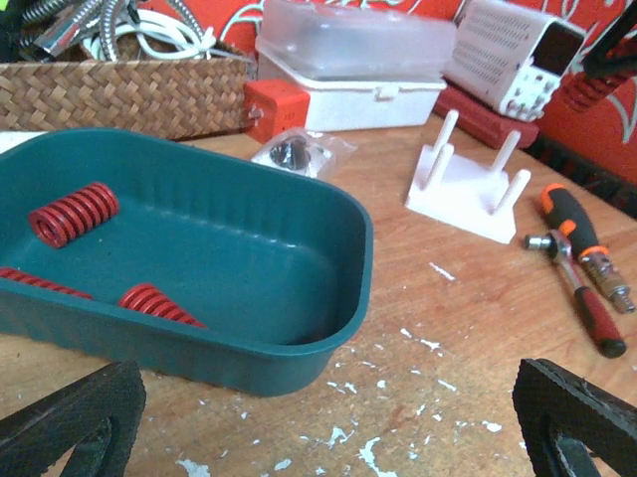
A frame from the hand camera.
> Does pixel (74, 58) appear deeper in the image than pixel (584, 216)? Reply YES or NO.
NO
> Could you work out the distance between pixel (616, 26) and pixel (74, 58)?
441mm
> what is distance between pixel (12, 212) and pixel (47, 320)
107mm
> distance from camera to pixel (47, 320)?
194mm
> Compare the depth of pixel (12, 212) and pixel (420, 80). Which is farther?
Pixel (420, 80)
